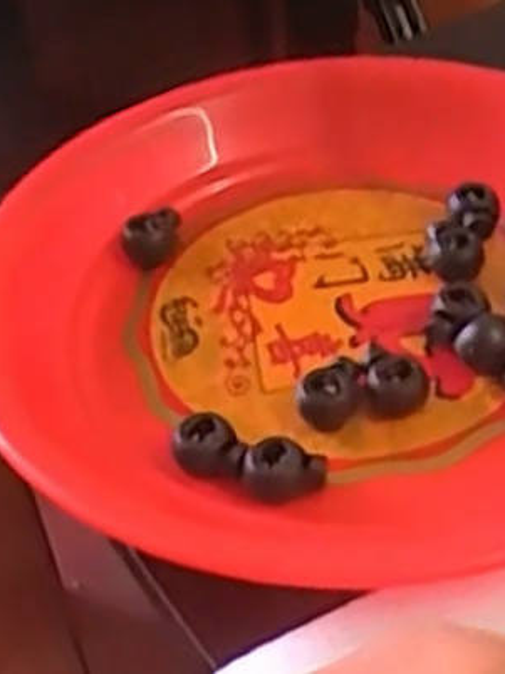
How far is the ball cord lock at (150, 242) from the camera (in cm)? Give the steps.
Edges: (150, 210), (150, 270)
Physical size ≈ 2.0 cm
Apparent size = 270 − 210 = 60 px
Focal length ≈ 1260 px
Depth = focal length × physical size / apparent size = 1260 × 2.0 / 60 = 42.0 cm
